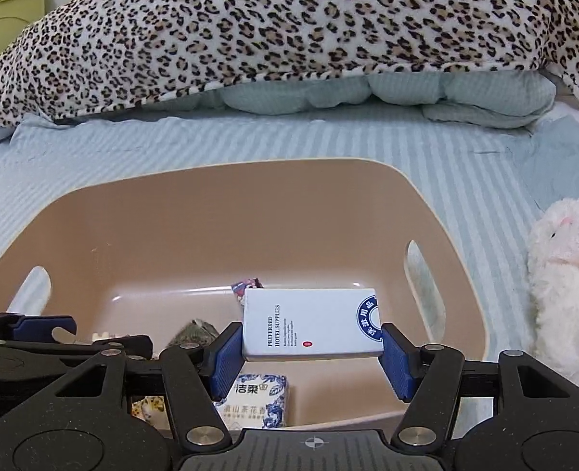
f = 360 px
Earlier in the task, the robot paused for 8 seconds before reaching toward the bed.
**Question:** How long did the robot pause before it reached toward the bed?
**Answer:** The robot paused for 8 seconds.

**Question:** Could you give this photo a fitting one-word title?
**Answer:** Tidying

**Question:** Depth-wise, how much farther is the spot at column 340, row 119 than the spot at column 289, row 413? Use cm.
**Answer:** 39.9

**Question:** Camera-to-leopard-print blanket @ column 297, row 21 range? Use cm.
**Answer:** 52.1

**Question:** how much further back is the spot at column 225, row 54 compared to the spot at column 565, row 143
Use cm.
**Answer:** 11.9

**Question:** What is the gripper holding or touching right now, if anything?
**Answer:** The gripper is holding a small white box with a round blue emblem between its blue fingertips.

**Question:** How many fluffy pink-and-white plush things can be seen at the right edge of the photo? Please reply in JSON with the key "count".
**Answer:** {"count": 1}

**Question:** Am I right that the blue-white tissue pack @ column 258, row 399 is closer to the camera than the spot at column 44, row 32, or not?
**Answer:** yes

